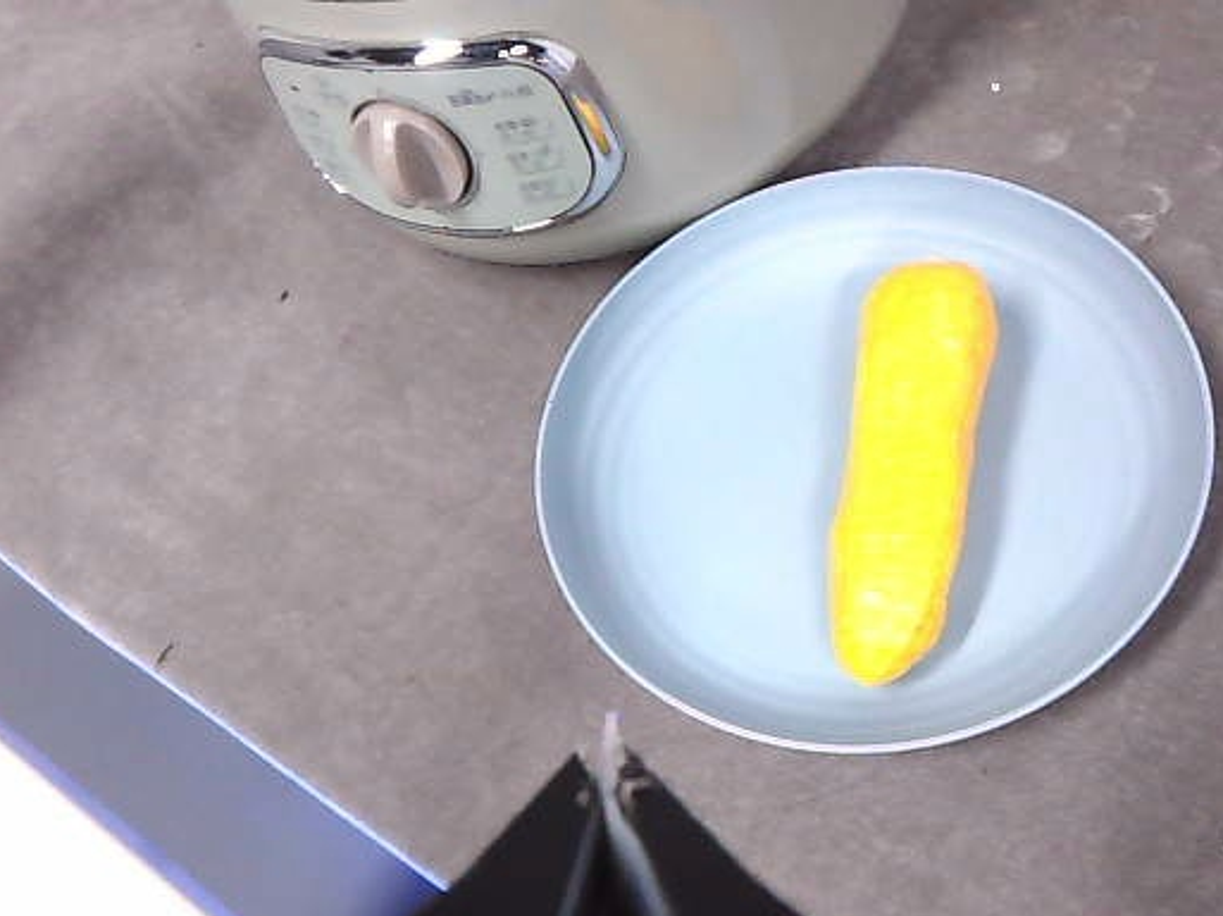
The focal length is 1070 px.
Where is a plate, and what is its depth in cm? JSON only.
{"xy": [659, 454], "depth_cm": 36.1}
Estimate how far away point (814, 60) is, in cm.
34.3
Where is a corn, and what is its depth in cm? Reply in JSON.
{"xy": [911, 471], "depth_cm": 30.3}
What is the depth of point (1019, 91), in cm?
38.6
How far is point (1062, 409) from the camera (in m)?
0.329
